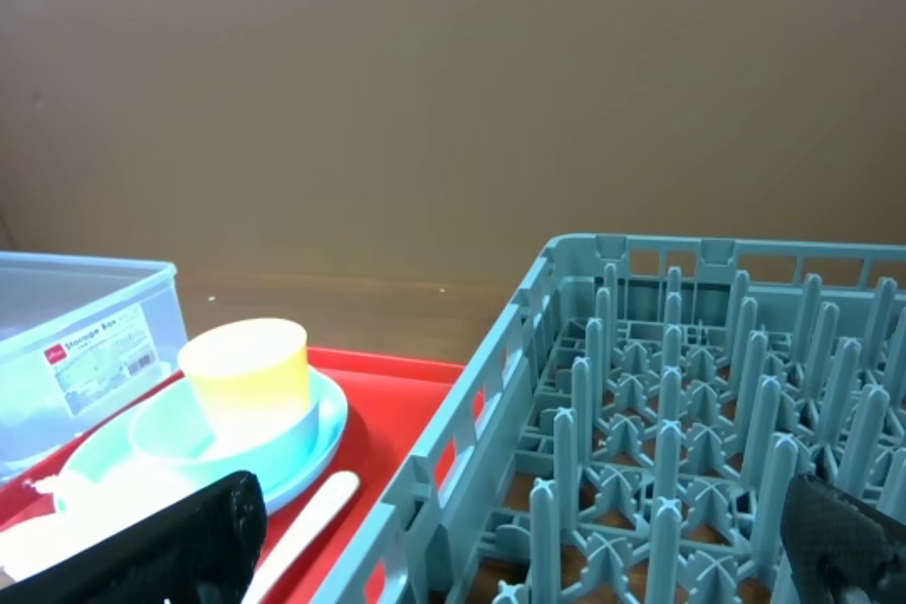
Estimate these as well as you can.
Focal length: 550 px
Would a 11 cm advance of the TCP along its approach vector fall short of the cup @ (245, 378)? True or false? True.
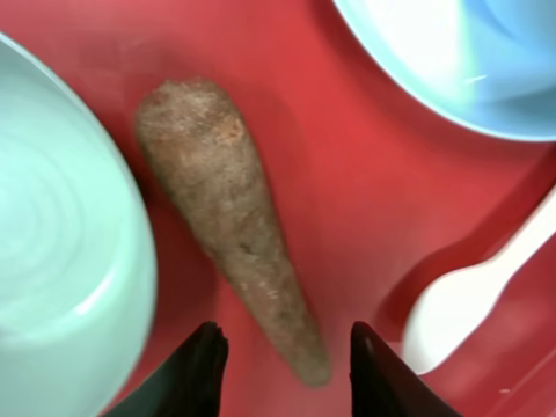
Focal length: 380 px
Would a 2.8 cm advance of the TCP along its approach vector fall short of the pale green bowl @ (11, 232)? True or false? True.
